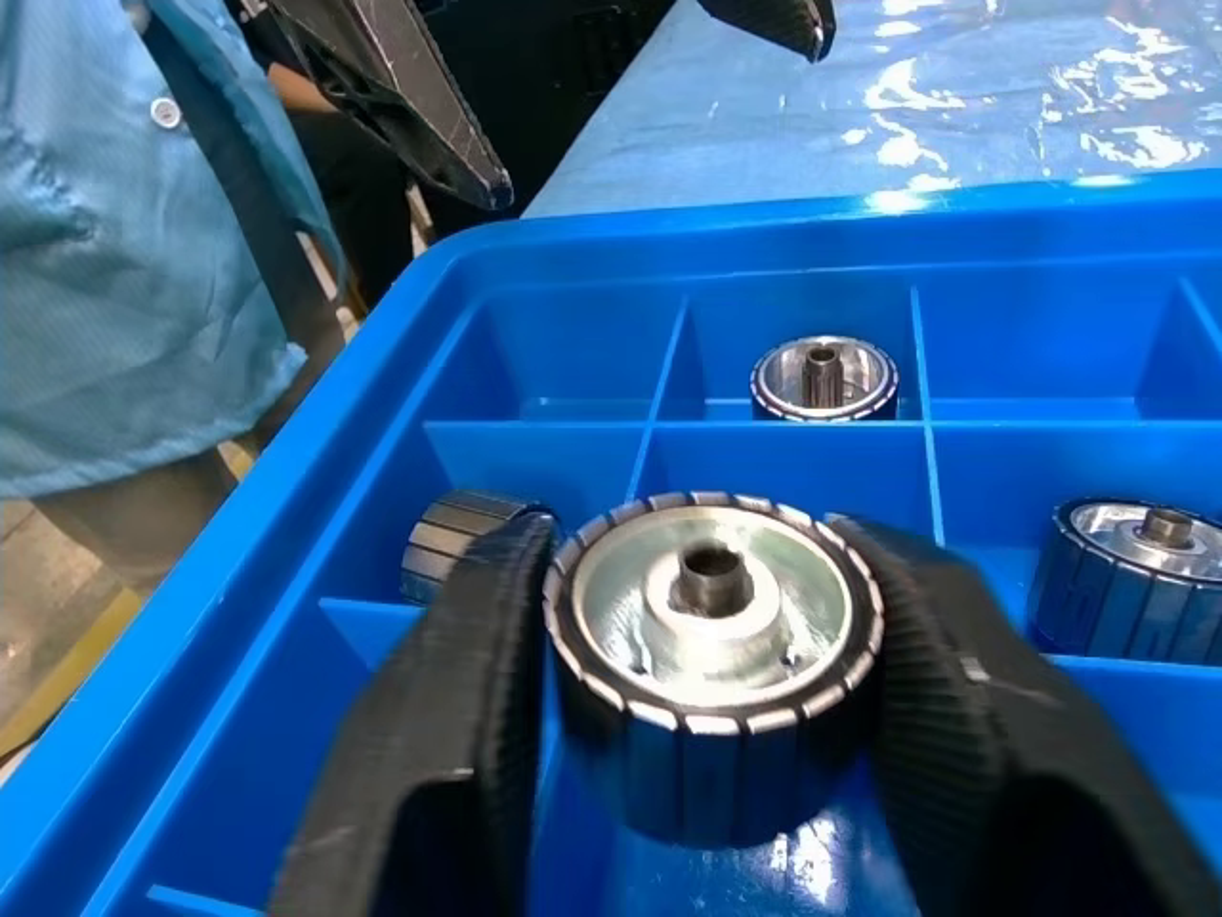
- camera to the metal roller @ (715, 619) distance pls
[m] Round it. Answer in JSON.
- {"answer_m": 0.08}
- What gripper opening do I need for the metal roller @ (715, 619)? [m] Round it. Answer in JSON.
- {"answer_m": 0.03}
